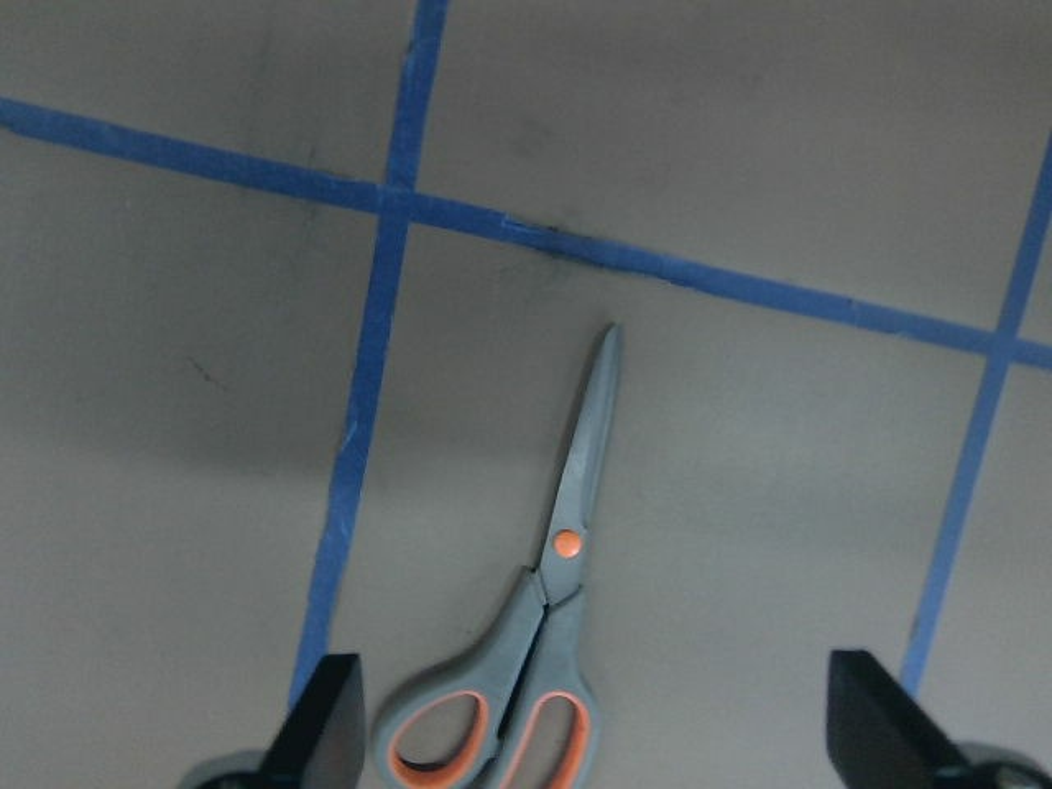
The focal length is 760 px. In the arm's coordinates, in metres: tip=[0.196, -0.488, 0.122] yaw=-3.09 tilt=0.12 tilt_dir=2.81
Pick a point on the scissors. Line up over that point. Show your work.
Scissors: pixel (520, 666)
Where the gripper would land: (527, 505)
Offset right in the image ≈ -0.003 m
Offset up in the image ≈ -0.062 m
Image right, in the arm's axes = (cos(yaw), sin(yaw)) = (cos(-3.09), sin(-3.09)) = (-0.999, -0.052)
Image up, in the arm's axes = (-sin(yaw), cos(yaw)) = (0.052, -0.999)
Move = offset right * image right + offset up * image up = -0.003 * (-0.999, -0.052) + (-0.062) * (0.052, -0.999) = (0.000, 0.062) m
New position = tip + move = (0.196, -0.488) + (0.000, 0.062) = (0.196, -0.426) m
Length of the move = sqrt(0.000^2 + 0.062^2) = 0.062 m
Lined up before moving (within 0.02 m)? 0.062 >= 0.02, so no
